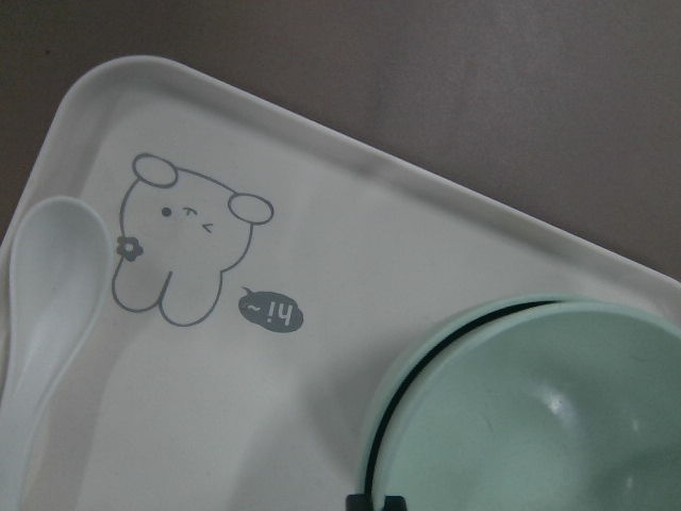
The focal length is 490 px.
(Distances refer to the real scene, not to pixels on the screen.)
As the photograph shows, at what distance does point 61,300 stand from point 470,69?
199 millimetres

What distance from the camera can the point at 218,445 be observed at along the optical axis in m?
0.208

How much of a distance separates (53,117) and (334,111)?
114 mm

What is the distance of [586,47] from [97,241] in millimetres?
236

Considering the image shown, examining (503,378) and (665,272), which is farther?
(665,272)

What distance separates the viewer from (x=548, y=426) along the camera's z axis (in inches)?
7.91

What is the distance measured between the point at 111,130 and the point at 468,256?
0.161m

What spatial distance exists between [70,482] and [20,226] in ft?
0.340

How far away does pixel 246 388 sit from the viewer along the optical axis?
0.687 feet

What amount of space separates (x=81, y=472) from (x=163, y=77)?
0.162 m

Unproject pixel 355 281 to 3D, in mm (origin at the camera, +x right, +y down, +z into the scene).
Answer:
(7, 10, 217)

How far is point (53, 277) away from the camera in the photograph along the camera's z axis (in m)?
0.186

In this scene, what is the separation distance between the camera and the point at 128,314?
0.658 ft

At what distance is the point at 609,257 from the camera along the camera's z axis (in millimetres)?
232

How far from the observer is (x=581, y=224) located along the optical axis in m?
0.239

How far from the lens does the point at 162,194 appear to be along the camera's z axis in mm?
203

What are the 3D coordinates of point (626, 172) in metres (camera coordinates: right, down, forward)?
(0.140, -0.042, 0.243)

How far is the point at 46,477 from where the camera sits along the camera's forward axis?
0.195m

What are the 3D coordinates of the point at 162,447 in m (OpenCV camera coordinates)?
(-0.074, 0.078, 0.204)

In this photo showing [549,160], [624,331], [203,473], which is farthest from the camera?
[549,160]

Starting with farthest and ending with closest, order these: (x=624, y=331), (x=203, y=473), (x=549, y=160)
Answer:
(x=549, y=160), (x=203, y=473), (x=624, y=331)

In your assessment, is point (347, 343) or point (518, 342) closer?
point (518, 342)

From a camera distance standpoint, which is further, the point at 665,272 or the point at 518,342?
the point at 665,272
